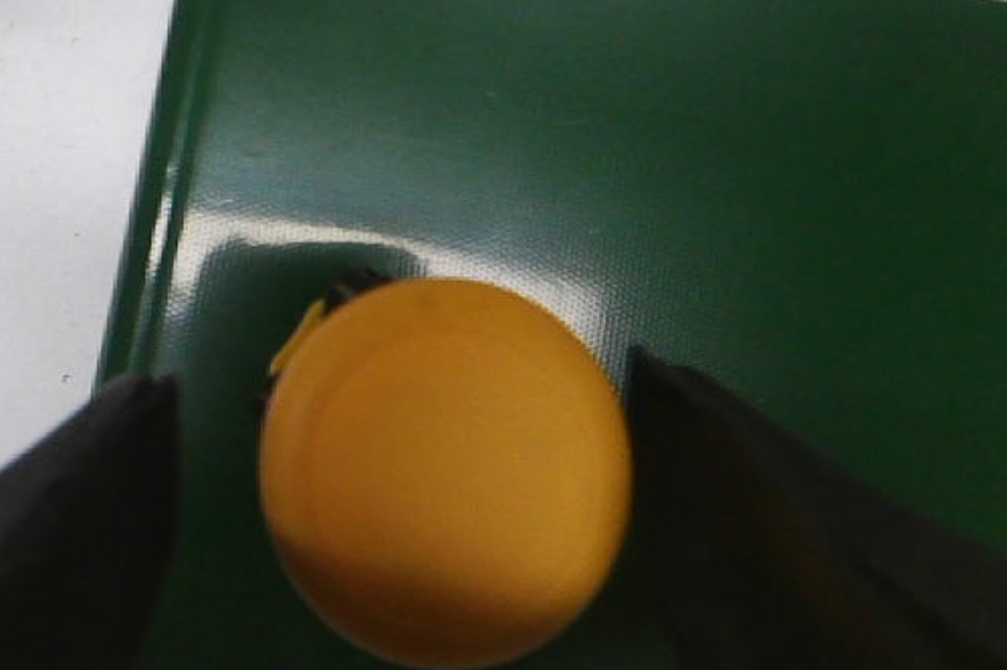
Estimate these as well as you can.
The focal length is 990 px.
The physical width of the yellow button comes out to 40 millimeters.
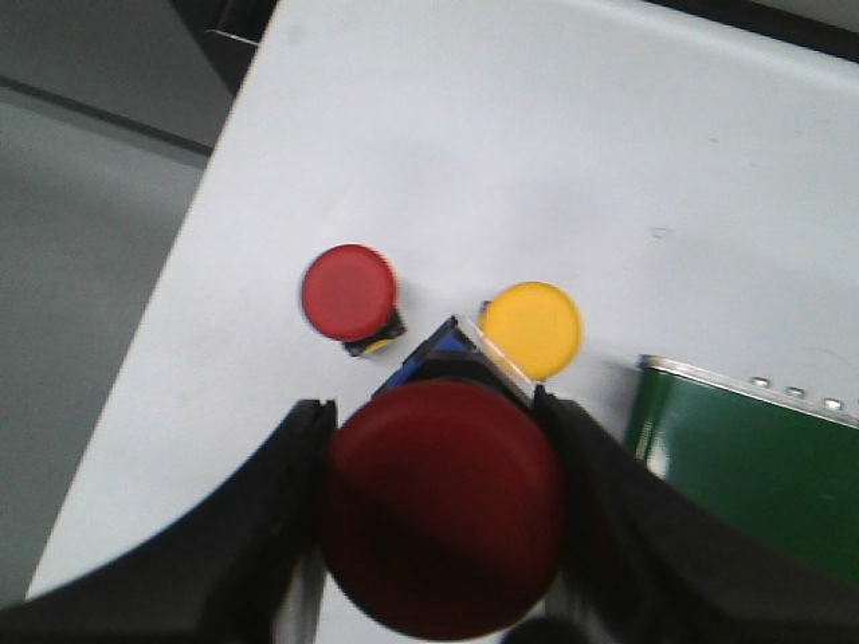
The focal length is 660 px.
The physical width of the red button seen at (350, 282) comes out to 37 millimeters.
